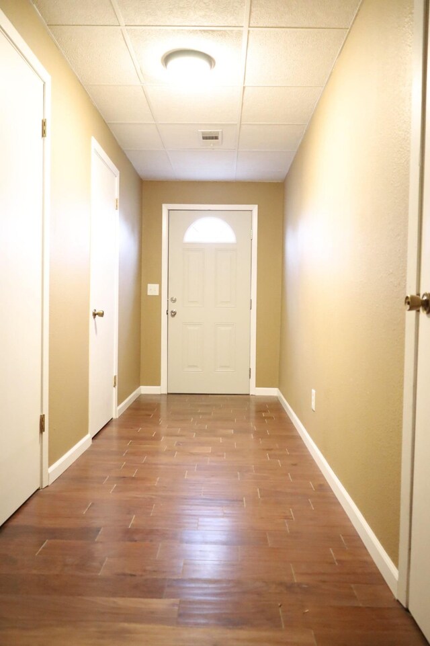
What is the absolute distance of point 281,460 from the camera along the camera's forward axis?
300cm

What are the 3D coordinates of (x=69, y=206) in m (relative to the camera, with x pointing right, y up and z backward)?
(-0.86, 0.69, -2.75)

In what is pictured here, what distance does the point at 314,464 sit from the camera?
2.91 meters

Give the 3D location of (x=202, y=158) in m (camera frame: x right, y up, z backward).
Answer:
(-0.12, 1.59, -4.46)

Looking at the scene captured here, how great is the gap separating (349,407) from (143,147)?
307 centimetres

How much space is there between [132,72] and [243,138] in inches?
51.0

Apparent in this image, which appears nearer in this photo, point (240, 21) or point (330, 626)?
point (330, 626)

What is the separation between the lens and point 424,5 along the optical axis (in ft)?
4.60

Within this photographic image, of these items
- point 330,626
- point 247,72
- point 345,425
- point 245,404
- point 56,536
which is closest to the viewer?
point 330,626

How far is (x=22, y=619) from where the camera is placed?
1.43 meters

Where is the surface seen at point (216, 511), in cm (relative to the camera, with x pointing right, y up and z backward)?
(0, -90, -221)

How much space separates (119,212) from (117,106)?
98cm

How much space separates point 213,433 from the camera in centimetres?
364

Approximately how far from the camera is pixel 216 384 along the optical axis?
17.7 ft

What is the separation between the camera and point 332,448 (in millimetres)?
2561

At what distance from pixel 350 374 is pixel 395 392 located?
59cm

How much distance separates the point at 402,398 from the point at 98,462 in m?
2.00

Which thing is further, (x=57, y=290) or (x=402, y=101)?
(x=57, y=290)

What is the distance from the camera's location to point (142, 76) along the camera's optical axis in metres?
2.91

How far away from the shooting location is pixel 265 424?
396 cm

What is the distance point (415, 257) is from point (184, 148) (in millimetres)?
3190

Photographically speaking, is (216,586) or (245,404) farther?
(245,404)

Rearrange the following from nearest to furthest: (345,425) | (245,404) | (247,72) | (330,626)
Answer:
(330,626) → (345,425) → (247,72) → (245,404)
